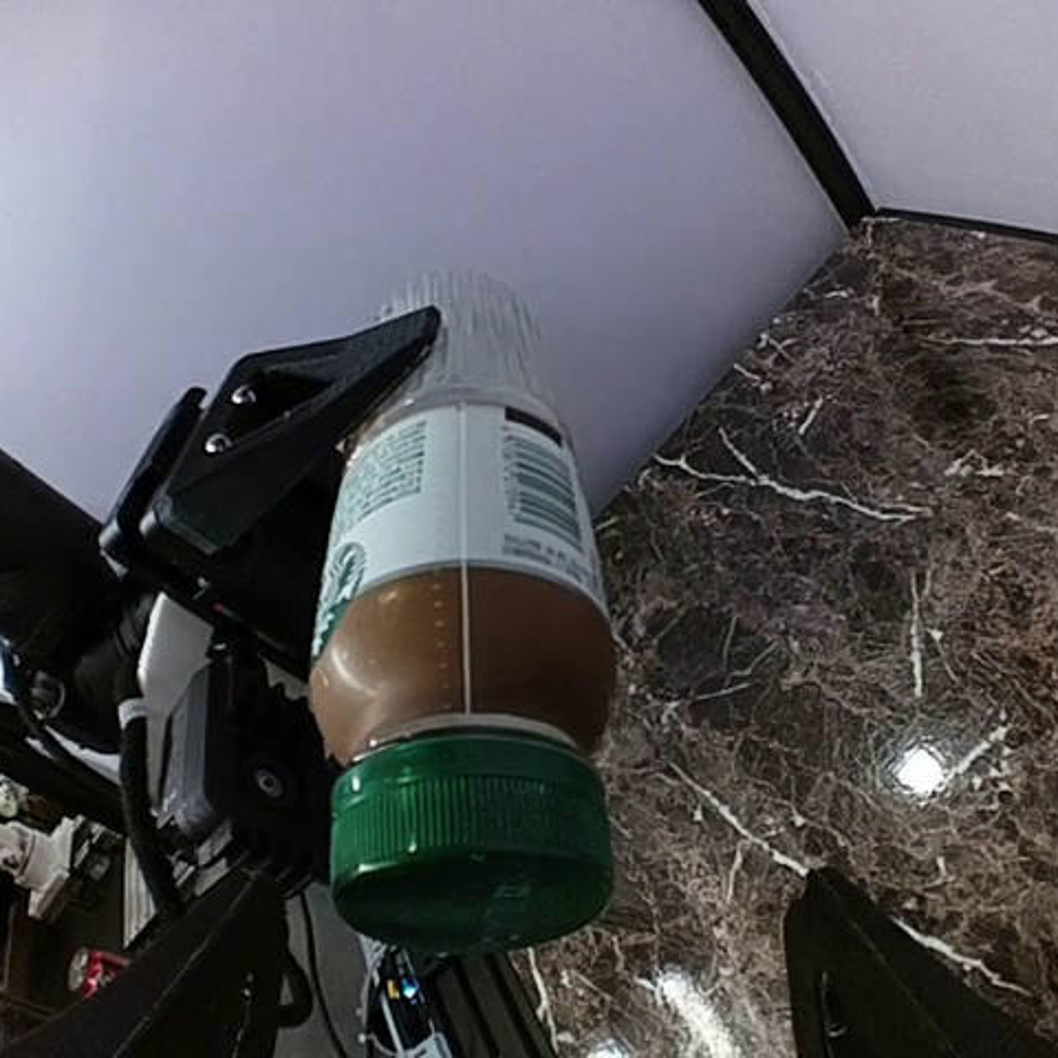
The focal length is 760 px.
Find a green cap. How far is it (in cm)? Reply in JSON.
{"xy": [472, 836], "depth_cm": 8.8}
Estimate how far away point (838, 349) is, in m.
0.611
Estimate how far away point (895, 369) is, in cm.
55.3
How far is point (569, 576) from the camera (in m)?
0.120
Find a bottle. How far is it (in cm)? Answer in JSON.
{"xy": [461, 677], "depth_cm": 10.4}
